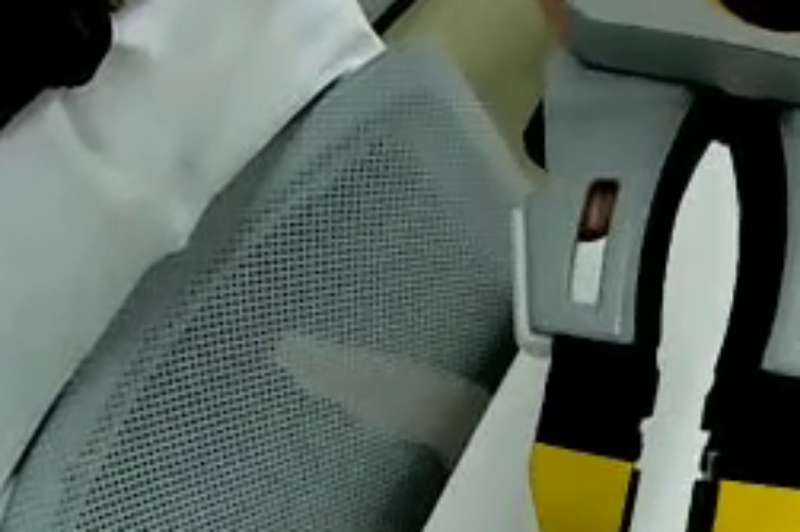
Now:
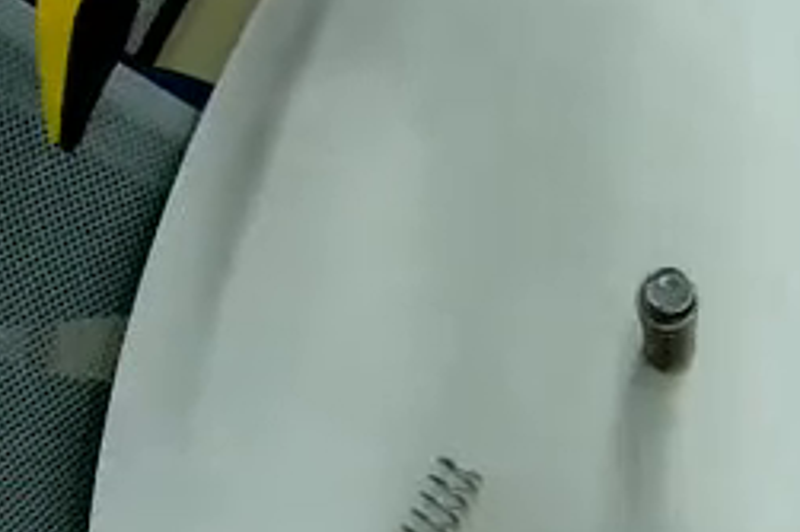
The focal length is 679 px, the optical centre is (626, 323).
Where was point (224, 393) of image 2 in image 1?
hidden
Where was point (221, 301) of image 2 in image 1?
hidden
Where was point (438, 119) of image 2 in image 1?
hidden
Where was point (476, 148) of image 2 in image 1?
out of view
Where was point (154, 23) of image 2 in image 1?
hidden
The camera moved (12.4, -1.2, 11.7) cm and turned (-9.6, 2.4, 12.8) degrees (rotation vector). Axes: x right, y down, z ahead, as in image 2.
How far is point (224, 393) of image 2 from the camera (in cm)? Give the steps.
Match in image 1: hidden, so can't triangulate
Depth by eye ~ 22.2 cm
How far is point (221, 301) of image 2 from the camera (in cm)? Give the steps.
Match in image 1: hidden, so can't triangulate
Depth by eye ~ 23.2 cm
